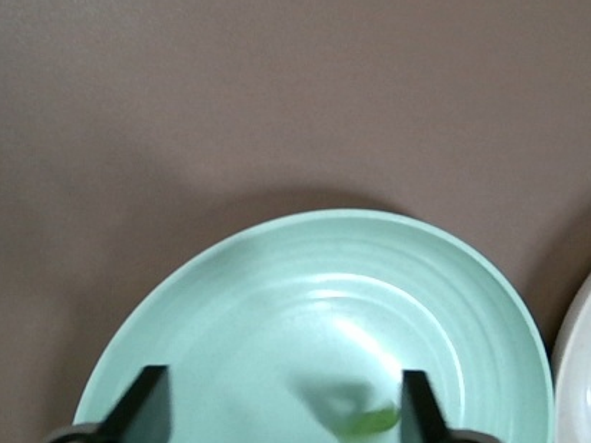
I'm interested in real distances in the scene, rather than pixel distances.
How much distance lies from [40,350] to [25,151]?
7.6 cm

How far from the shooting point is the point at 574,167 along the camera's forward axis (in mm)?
262

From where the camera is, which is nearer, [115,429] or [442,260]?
[115,429]

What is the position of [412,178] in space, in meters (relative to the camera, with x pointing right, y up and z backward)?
(0.052, 0.019, -0.243)

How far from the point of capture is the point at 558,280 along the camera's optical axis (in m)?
0.267

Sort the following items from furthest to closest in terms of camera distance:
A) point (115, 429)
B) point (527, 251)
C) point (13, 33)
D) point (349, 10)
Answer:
point (527, 251) > point (349, 10) > point (13, 33) > point (115, 429)

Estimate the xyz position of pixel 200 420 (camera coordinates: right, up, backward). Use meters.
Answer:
(-0.038, -0.080, -0.229)

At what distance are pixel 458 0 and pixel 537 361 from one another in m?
0.161

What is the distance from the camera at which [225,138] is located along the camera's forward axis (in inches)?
8.76

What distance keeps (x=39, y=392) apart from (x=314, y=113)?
153 mm

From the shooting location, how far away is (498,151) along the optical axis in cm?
25.1

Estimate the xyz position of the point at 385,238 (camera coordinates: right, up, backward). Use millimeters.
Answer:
(36, -7, -221)

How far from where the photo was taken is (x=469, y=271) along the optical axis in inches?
8.91

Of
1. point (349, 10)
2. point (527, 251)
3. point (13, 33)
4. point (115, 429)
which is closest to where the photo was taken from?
point (115, 429)

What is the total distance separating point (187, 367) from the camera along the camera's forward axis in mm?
225

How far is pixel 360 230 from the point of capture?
21.8 centimetres

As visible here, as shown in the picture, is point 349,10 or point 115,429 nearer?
point 115,429

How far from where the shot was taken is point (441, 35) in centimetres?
23.8

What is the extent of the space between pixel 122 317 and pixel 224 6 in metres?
0.129

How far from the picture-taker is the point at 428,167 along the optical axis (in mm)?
244

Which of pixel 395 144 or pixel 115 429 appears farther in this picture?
pixel 395 144

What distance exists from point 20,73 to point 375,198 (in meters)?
0.146

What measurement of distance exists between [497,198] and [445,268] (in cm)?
5.1
